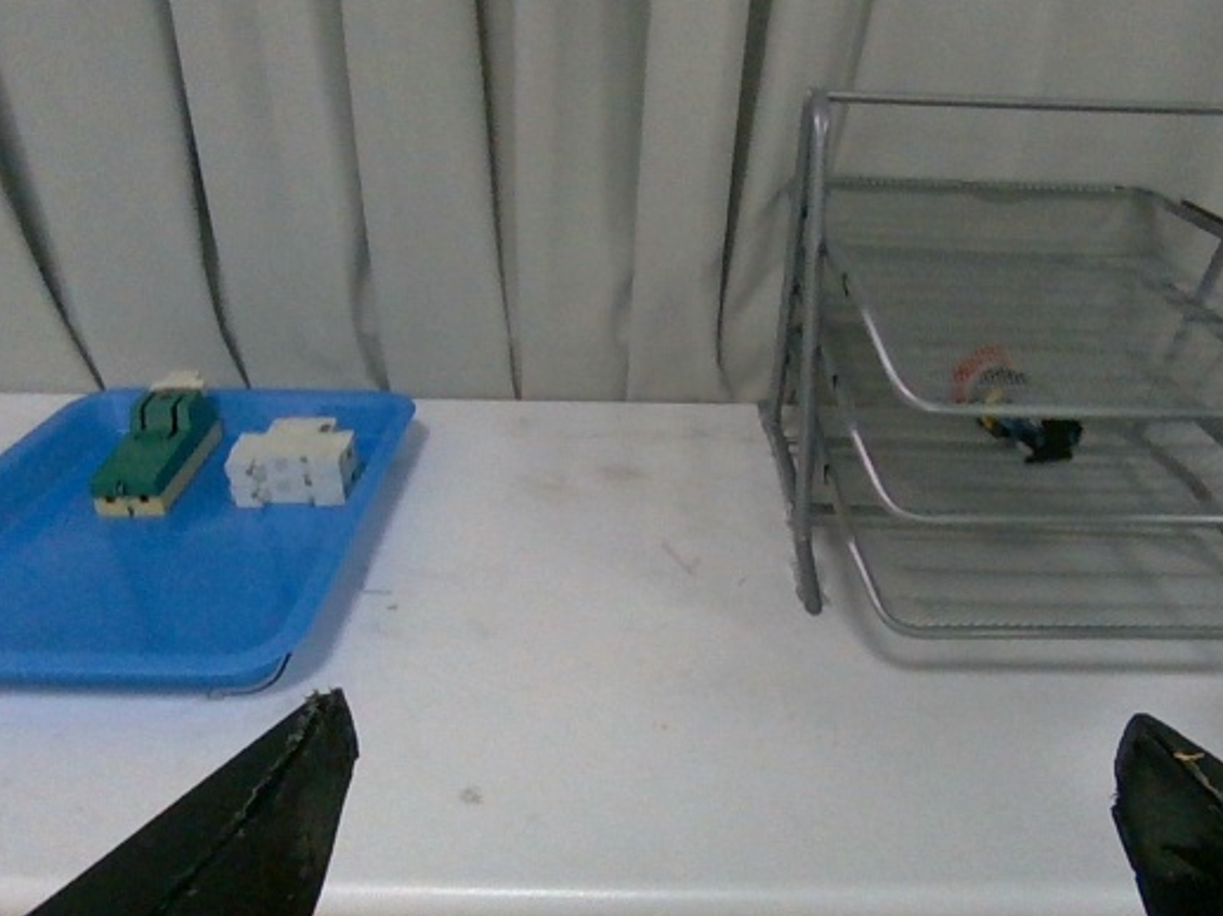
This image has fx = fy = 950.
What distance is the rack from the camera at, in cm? 55.0
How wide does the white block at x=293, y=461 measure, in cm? 8.0
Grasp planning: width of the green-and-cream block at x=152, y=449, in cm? 5.3
